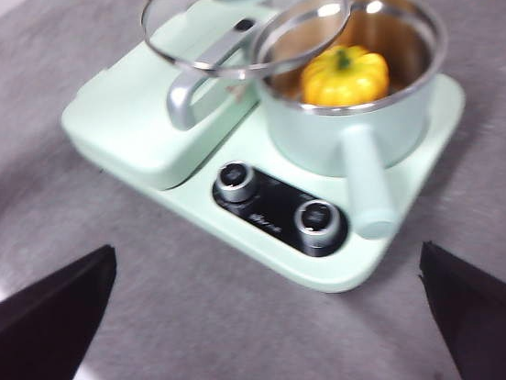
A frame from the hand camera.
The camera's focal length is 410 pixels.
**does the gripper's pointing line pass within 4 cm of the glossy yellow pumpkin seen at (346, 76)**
nope

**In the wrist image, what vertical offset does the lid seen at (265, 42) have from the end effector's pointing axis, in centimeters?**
3.5 cm up

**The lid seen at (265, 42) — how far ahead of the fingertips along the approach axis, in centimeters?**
27.6 cm

